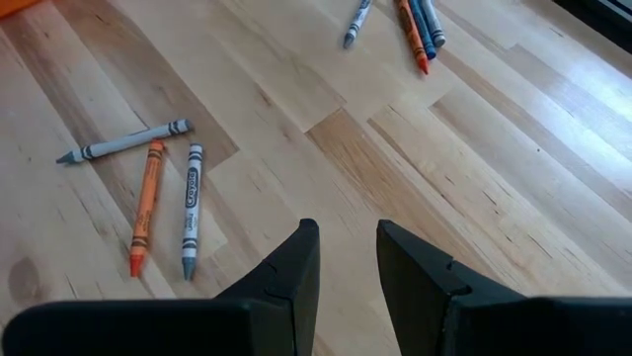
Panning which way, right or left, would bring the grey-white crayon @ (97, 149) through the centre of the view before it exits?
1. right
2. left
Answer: 2
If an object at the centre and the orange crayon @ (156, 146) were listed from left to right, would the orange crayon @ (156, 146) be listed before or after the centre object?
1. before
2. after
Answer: 1
